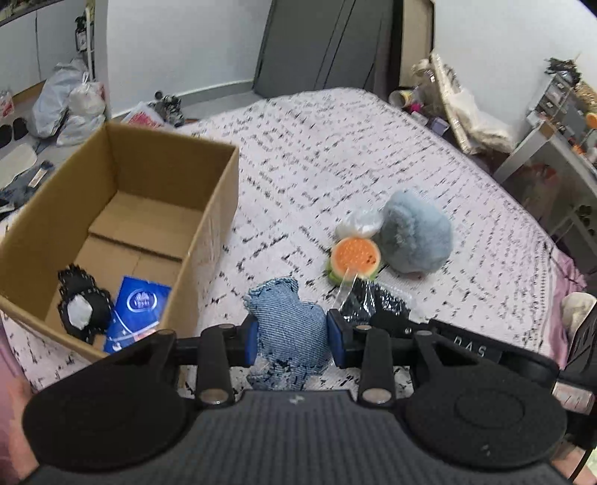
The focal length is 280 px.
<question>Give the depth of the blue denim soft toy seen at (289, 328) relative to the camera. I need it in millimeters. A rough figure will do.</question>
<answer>130 millimeters.</answer>
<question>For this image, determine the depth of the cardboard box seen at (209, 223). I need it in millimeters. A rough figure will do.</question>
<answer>182 millimeters.</answer>
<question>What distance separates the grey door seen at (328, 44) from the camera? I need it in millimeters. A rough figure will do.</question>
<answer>1067 millimeters.</answer>
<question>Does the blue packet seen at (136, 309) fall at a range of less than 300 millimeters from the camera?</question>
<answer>Yes.</answer>
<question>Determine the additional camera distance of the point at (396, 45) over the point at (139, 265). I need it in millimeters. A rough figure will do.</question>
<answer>396 millimeters.</answer>
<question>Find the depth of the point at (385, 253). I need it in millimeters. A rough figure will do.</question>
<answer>286 millimeters.</answer>
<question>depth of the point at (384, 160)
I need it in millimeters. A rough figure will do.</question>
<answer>438 millimeters.</answer>
